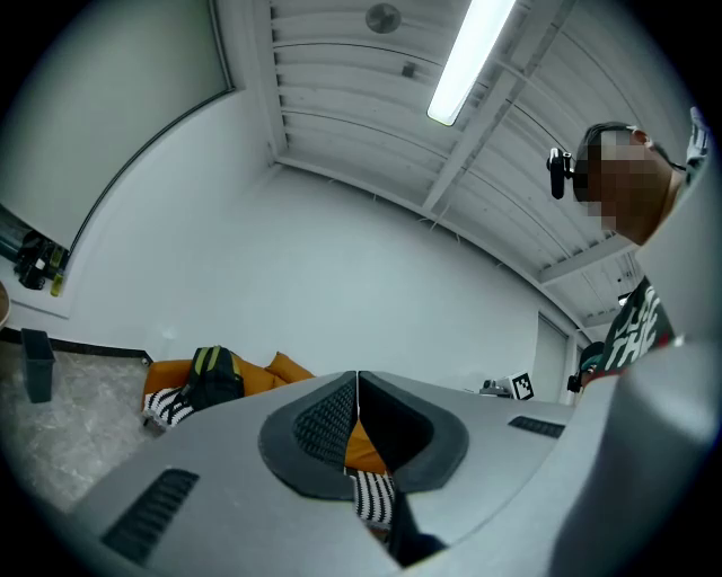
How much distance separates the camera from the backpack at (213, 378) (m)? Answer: The depth of the backpack at (213, 378) is 0.72 metres.
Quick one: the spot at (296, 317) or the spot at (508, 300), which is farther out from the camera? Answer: Given the spot at (508, 300) and the spot at (296, 317), the farther one from the lens is the spot at (508, 300).
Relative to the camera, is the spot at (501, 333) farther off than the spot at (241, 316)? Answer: Yes
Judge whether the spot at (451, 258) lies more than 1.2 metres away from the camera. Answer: Yes
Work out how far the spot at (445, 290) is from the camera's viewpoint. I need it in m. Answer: Along the camera's viewing axis, the spot at (445, 290) is 1.53 metres out.
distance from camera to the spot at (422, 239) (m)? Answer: From the lens, the spot at (422, 239) is about 1.63 metres away.
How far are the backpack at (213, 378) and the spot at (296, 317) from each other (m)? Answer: A string stretched from the backpack at (213, 378) to the spot at (296, 317) would measure 0.72 metres.
